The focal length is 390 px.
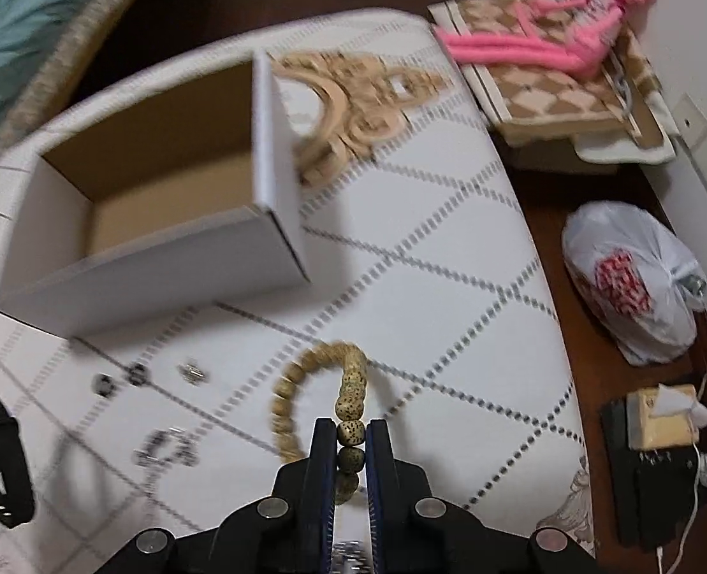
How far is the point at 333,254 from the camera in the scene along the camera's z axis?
0.213 m

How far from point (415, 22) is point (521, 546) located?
0.388 metres

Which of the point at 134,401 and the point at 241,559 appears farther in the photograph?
the point at 134,401

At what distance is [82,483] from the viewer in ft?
0.574

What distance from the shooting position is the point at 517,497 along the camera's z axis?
0.496ft

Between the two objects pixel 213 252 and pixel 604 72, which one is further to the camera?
pixel 604 72

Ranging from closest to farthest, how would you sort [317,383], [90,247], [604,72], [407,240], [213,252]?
[213,252]
[317,383]
[407,240]
[90,247]
[604,72]

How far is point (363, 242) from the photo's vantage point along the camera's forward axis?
0.699 ft

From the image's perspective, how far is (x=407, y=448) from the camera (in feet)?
0.551

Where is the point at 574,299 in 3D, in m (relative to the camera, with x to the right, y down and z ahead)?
(0.398, 0.013, 0.630)

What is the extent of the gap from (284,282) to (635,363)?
64.6 cm

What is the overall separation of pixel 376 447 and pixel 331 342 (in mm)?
99

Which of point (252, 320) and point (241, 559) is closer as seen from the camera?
point (241, 559)

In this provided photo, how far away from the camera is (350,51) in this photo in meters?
0.291

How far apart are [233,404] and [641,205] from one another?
85.4 centimetres

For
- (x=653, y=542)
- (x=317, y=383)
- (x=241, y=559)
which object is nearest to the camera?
(x=241, y=559)

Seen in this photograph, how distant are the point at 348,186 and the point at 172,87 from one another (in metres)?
0.126

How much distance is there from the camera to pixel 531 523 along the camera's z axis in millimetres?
145

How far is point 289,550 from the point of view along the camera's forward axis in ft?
0.202

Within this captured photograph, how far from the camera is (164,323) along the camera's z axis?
209 millimetres

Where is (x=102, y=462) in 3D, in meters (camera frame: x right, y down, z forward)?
(-0.149, 0.099, 0.179)

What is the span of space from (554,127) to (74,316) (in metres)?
0.645

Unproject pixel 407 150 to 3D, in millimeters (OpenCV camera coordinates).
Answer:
(33, -86, 236)
